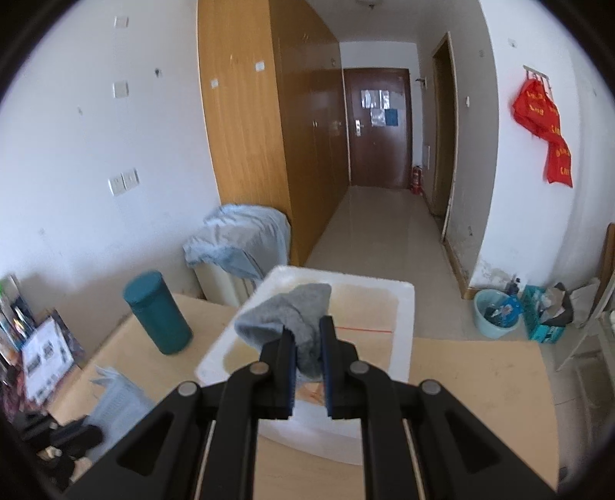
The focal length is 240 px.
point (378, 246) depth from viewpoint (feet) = 6.9
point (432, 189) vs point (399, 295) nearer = point (399, 295)
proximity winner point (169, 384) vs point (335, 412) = point (335, 412)
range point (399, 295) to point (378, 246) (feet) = 6.4
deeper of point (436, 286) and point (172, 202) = point (436, 286)
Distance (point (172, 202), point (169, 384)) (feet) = 4.1
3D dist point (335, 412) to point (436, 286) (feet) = 5.8
